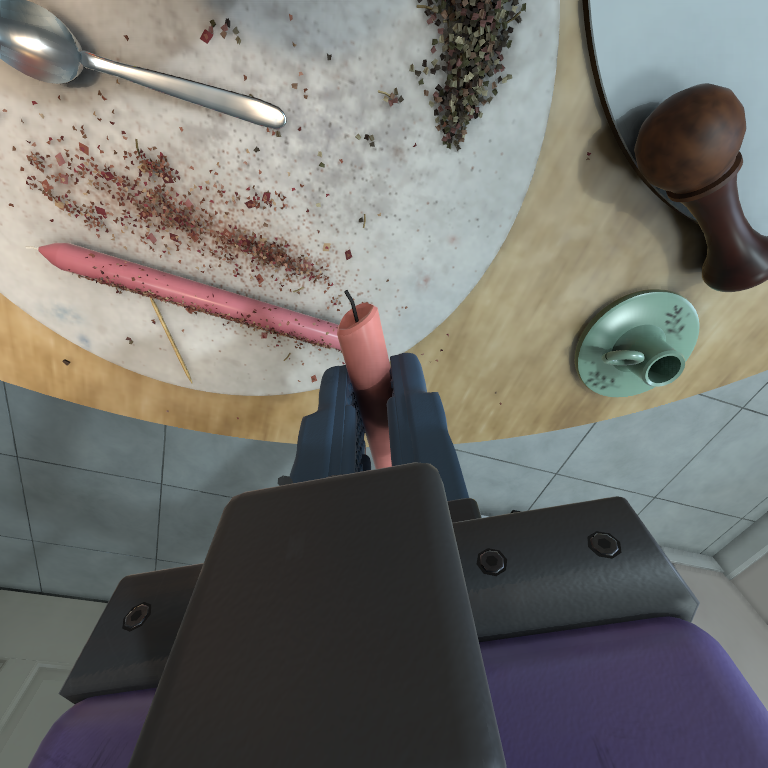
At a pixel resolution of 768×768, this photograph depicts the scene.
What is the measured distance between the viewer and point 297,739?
32 mm

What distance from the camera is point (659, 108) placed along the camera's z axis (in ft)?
0.623

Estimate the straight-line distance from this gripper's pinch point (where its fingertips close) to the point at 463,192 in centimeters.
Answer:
13.8

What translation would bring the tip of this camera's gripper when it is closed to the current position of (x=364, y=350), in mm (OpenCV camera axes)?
(-3, -13, -26)

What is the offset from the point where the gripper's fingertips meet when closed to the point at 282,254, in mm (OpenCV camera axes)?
(-58, -79, 79)

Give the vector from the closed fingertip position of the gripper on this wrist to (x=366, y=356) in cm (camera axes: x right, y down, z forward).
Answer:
(-0.3, -1.1, -2.4)

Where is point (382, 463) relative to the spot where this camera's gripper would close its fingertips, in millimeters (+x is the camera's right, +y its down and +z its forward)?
(2, 30, 3)

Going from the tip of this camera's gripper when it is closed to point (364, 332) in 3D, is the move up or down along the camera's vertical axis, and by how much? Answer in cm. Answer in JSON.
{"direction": "up", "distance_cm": 1.9}

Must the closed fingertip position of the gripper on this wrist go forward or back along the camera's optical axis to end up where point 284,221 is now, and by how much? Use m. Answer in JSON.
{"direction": "forward", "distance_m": 0.071}

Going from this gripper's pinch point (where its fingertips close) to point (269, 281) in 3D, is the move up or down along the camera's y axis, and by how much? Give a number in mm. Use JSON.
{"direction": "up", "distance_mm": 66}

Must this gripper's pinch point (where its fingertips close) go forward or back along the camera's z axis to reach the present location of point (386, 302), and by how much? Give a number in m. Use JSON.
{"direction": "forward", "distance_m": 0.099}

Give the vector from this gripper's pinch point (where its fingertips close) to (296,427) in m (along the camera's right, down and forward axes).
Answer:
(-0.066, 0.032, 0.155)

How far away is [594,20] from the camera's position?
7.33 inches

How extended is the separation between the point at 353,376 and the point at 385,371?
0.011 m

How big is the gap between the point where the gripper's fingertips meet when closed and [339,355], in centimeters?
12.3

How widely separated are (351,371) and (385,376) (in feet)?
0.040

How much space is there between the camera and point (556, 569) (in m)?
0.061

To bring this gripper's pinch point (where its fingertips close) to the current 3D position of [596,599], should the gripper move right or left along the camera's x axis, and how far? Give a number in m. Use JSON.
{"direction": "right", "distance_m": 0.033}

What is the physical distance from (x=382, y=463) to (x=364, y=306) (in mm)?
64

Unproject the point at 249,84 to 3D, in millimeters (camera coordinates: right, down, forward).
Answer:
(-66, -147, 195)
